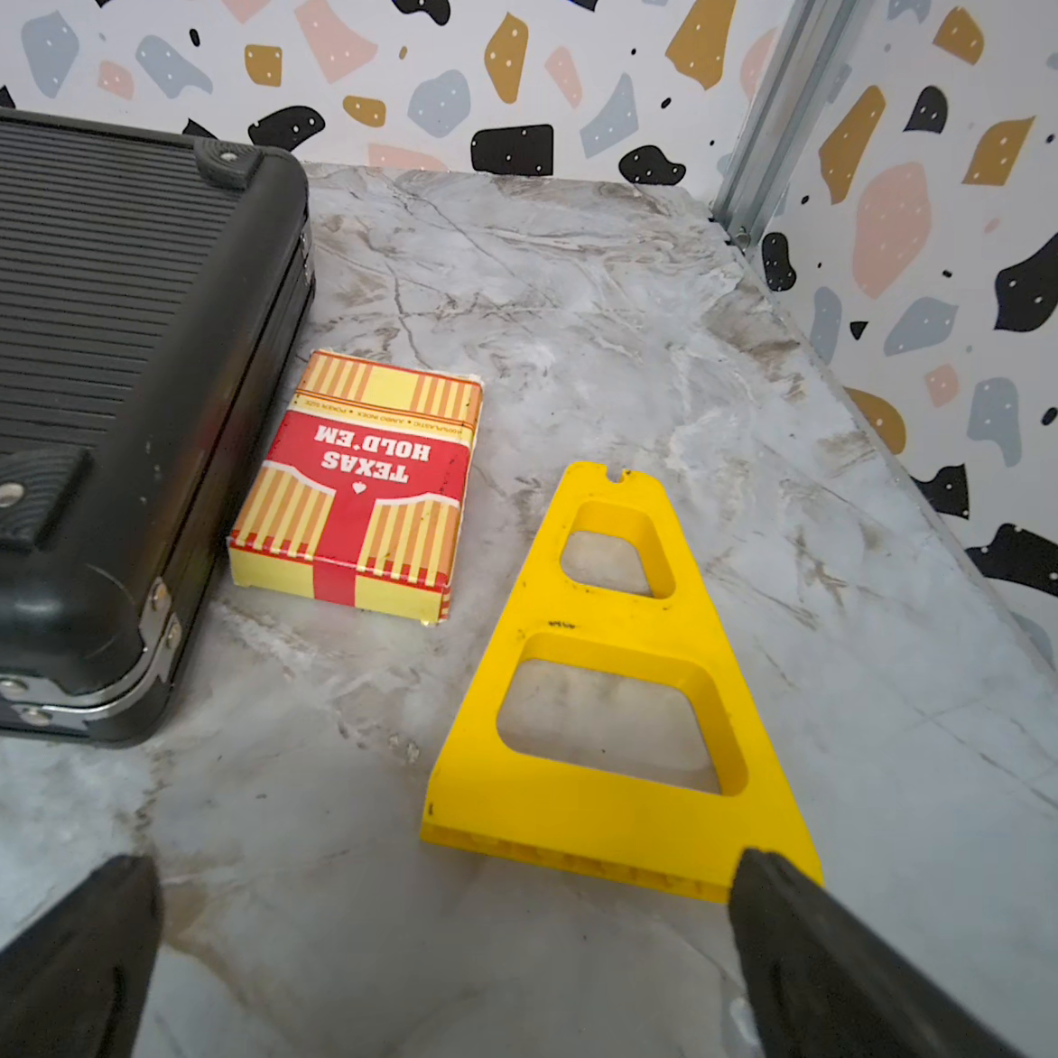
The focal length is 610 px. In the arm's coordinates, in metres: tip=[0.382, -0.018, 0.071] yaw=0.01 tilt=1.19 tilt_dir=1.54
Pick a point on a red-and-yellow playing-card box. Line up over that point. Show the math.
Red-and-yellow playing-card box: at (364, 483)
Where the gripper would land: (427, 959)
Error right in the picture ≈ -0.026 m
Error up in the picture ≈ 0.118 m
Picture right, in the arm's axes = (cos(yaw), sin(yaw)) = (cos(0.01), sin(0.01)) = (1.000, 0.010)
Picture up, in the arm's axes = (-sin(yaw), cos(yaw)) = (-0.010, 1.000)
Move = error right × picture right + error up × picture up = -0.026 × (1.000, 0.010) + 0.118 × (-0.010, 1.000) = (-0.027, 0.118) m
Goal = tip + move = (0.382, -0.018) + (-0.027, 0.118) = (0.355, 0.100) m
Distance to move = √((-0.027)² + 0.118²) = 0.121 m
Already lined up (within 0.02 m)? 0.121 ≥ 0.02, so no
